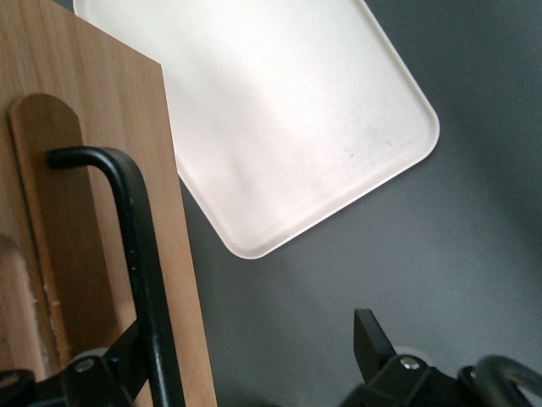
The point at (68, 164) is 11 inches above the table.
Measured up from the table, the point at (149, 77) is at 7 inches.
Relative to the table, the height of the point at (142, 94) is 8 inches.
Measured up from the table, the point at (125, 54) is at 8 inches.
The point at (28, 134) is 11 inches above the table.
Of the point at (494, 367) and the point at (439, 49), the point at (439, 49) is lower.
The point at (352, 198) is 0 inches above the table.
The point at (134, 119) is 8 inches above the table.
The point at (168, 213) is 8 inches above the table.
